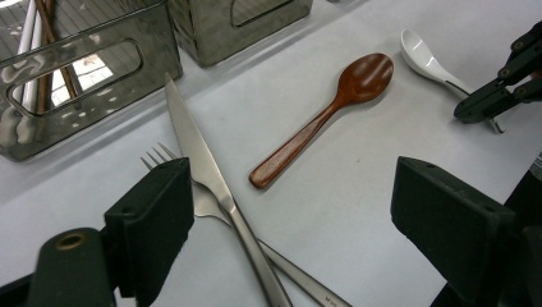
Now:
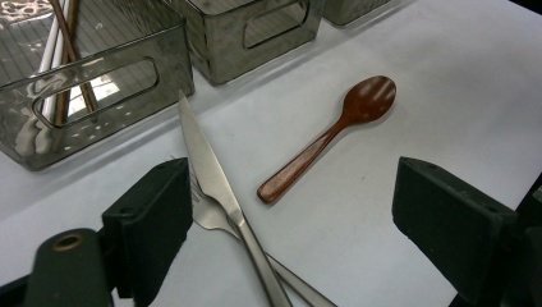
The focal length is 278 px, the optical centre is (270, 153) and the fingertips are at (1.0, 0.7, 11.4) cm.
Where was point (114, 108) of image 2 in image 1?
[98, 93]
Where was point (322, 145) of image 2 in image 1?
[316, 128]
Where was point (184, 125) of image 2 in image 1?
[172, 111]
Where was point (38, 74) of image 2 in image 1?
[13, 58]
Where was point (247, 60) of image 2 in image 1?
[237, 39]
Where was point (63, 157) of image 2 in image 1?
[47, 147]
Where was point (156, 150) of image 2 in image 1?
[144, 136]
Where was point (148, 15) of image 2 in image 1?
out of view
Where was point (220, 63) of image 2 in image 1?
[208, 43]
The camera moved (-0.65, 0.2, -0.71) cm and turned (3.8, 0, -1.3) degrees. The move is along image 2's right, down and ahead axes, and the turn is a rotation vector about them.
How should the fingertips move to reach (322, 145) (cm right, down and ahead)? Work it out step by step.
Same point in image 1: (316, 128)
Lens distortion: small
Without the rotation = (316, 128) rotated by (-3.8, 0, 1.3) degrees = (316, 148)
Parallax in x = 316 - 322 = -6 px, too small to triangulate
Depth ≈ 24.4 cm
Right of the camera = (x - centre x) * depth / focal length = (322 - 270) * 24.4 / 278 = 4.6 cm
Down from the camera = (y - centre y) * depth / focal length = (145 - 153) * 24.4 / 278 = -0.7 cm
Offset = (right, down, depth) - fingertips = (4.6, -0.7, 24.4) - (1.0, 0.7, 11.4) = (3.6, -1.4, 13.0) cm
If I closed now, would that point be between the fingertips? no
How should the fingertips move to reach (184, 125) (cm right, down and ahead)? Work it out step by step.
Same point in image 1: (172, 111)
Lens distortion: small, but the shift is too small to rely on once the turn is undone
Depth ≈ 22.7 cm
Right of the camera = (x - centre x) * depth / focal length = (184 - 270) * 22.7 / 278 = -7.0 cm
Down from the camera = (y - centre y) * depth / focal length = (125 - 153) * 22.7 / 278 = -2.3 cm
Offset = (right, down, depth) - fingertips = (-7.0, -2.3, 22.7) - (1.0, 0.7, 11.4) = (-8.0, -3.0, 11.3) cm
If I closed now, would that point be between the fingertips? no
